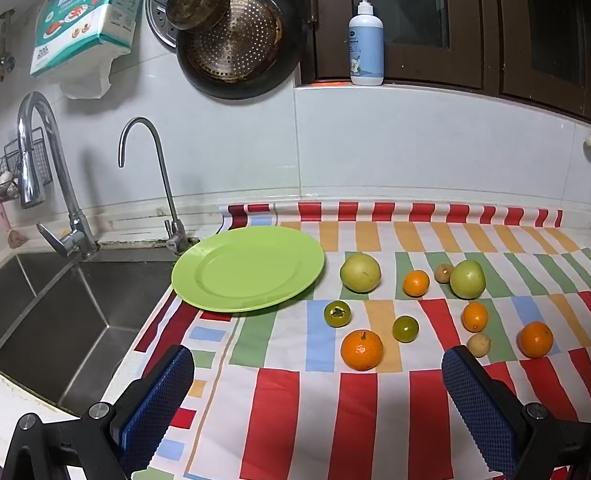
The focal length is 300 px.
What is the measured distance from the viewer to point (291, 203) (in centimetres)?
55.2

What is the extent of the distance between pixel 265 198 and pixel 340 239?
0.564 feet

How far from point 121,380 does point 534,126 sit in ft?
2.54

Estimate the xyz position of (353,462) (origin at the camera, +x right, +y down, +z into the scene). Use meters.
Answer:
(0.042, 0.173, 0.185)

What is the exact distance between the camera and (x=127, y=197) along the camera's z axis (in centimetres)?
61.6

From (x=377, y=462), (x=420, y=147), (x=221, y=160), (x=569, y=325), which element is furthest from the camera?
(x=221, y=160)

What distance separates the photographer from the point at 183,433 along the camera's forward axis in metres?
0.22

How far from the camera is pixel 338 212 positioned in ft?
1.80

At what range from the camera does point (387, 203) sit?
1.727 feet

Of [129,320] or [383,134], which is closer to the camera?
[383,134]

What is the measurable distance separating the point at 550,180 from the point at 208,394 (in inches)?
28.20

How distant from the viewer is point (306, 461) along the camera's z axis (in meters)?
0.19

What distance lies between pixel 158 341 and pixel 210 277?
0.13m

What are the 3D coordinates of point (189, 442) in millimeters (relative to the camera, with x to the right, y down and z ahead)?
(-97, 173, 207)

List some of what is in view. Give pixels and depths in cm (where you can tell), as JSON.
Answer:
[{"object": "green plate", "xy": [248, 269], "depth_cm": 42.9}, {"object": "green tomato", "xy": [337, 314], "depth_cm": 31.6}, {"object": "big tangerine", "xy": [362, 350], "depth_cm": 25.7}, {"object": "tan fruit", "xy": [479, 345], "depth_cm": 24.9}, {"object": "small brown fruit", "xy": [444, 273], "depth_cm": 36.1}, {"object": "sink", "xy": [52, 316]}]

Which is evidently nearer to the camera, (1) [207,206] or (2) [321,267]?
(2) [321,267]

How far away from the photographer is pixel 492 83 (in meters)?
0.46

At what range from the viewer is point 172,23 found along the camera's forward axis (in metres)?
0.35
